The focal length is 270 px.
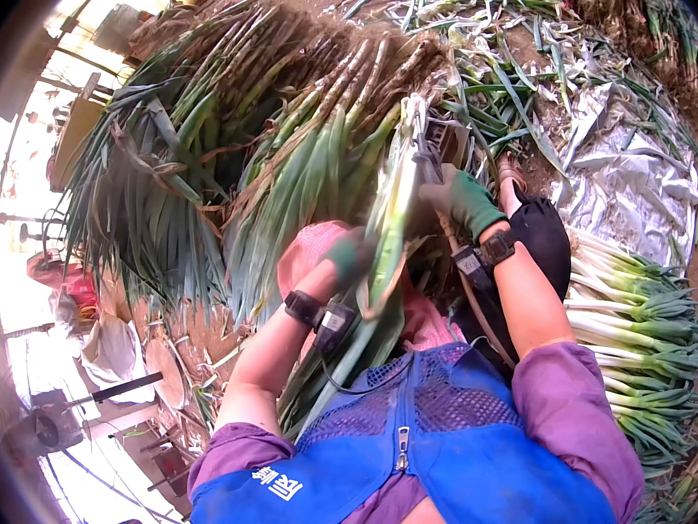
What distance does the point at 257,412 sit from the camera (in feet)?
0.864

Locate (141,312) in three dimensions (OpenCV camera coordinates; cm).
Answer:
(-129.6, 29.7, 127.3)

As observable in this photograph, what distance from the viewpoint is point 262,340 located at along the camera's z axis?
0.341m

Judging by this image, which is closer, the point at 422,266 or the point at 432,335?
the point at 432,335

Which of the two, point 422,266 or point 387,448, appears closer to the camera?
point 387,448

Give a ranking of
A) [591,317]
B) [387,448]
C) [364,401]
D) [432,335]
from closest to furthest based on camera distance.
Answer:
[387,448], [364,401], [432,335], [591,317]

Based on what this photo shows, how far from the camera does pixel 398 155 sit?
1.652 feet

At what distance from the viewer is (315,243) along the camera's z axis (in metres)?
0.500

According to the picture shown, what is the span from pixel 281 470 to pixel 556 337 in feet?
1.115

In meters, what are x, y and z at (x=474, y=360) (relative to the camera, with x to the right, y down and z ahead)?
(0.156, 0.124, 0.295)

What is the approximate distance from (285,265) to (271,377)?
25.7cm

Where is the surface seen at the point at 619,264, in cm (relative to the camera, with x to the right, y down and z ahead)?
(88.2, -0.2, 54.1)

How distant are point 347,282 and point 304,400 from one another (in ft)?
0.685

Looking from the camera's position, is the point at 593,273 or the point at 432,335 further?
the point at 593,273

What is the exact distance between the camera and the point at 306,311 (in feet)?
1.182

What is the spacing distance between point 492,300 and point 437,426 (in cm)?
21.6

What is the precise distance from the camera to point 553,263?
11.91 inches

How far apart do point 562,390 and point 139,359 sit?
6.544ft

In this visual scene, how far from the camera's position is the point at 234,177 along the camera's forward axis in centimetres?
64.1

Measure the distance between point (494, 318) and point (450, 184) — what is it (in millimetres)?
212

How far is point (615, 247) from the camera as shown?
57.3cm

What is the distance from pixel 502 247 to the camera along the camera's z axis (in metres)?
0.311

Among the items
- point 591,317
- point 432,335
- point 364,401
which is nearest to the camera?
point 364,401
